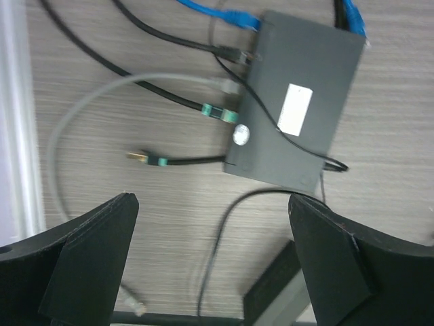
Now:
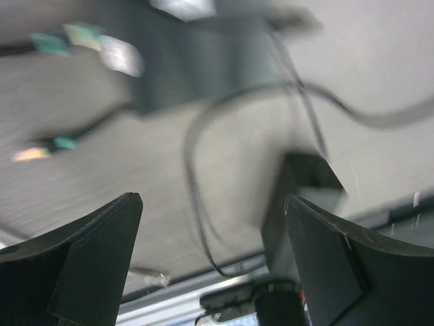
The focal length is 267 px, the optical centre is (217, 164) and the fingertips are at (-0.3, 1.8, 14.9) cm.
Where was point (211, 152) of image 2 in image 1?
[243, 218]
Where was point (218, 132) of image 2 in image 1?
[256, 206]
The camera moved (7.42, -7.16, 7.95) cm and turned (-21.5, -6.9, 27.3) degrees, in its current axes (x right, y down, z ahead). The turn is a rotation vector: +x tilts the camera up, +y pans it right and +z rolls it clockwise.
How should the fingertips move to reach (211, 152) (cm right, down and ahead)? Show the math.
In image 1: (243, 218)
Lens distortion: small
Corrected for the turn = (243, 218) rotated by (21.5, 6.9, -27.3) degrees = (274, 94)
Parallax in x = 274 - 211 = 63 px
Pixels from centre = 274 - 217 = 57 px
Depth = (focal length * move right - pixels from centre * move ahead) / parallax = (267 * 7.42 - 57 * 7.95) / 63 = (1981.14 - 453.15) / 63 = 1527.99 / 63 = 24.3 cm
Right of the camera = (x - centre x) * depth / focal length = (211 - 217) * 24.3 / 267 = -0.5 cm
Down from the camera = (y - centre y) * depth / focal length = (152 - 164) * 24.3 / 267 = -1.1 cm
Offset = (right, down, depth) - fingertips = (-0.5, -1.1, 24.3) - (-0.3, 1.8, 14.9) = (-0.2, -2.9, 9.4) cm
Between the fingers? no
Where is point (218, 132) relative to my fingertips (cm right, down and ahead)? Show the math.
In image 1: (256, 206)
Lens distortion: small
Corrected for the turn = (256, 206) rotated by (21.5, 6.9, -27.3) degrees = (282, 76)
Parallax in x = 282 - 218 = 64 px
Pixels from centre = 282 - 217 = 65 px
Depth = (focal length * move right - pixels from centre * move ahead) / parallax = (267 * 7.42 - 65 * 7.95) / 64 = (1981.14 - 516.75) / 64 = 1464.39 / 64 = 22.9 cm
Right of the camera = (x - centre x) * depth / focal length = (218 - 217) * 22.9 / 267 = 0.1 cm
Down from the camera = (y - centre y) * depth / focal length = (132 - 164) * 22.9 / 267 = -2.7 cm
Offset = (right, down, depth) - fingertips = (0.1, -2.7, 22.9) - (-0.3, 1.8, 14.9) = (0.4, -4.5, 8.0) cm
Between the fingers? no
